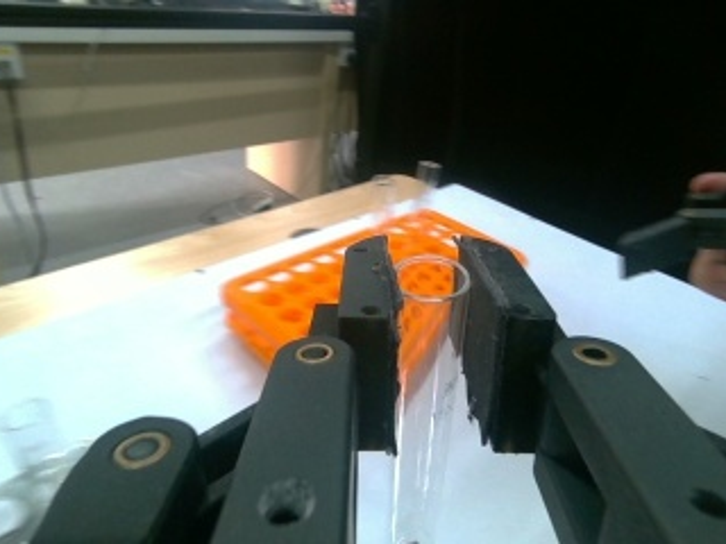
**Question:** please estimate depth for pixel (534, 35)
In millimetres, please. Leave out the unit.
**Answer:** 1170

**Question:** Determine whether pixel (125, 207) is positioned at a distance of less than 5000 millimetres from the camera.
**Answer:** yes

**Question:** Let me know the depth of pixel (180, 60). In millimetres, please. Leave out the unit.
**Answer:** 1466

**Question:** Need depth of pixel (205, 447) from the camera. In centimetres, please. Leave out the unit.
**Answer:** 7.0

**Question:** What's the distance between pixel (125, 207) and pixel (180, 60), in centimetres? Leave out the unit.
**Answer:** 73.3

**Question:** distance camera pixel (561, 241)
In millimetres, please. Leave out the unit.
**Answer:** 582

